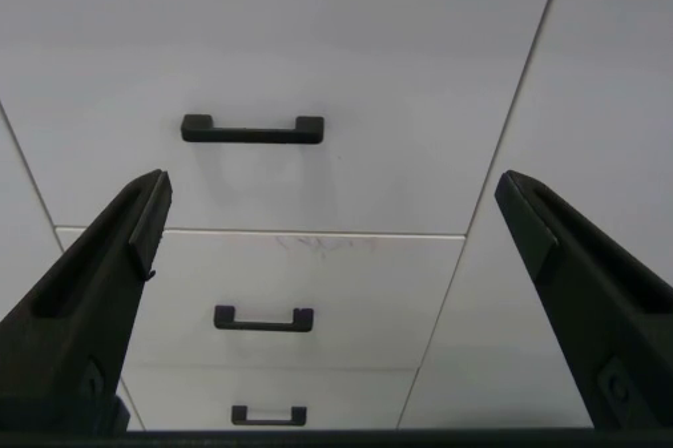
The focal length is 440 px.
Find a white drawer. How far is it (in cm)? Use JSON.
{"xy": [188, 399], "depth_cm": 57.0}
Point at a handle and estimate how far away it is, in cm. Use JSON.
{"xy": [198, 130], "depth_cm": 30.2}
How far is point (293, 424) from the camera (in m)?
0.60
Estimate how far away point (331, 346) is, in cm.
49.2
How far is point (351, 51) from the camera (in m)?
0.28
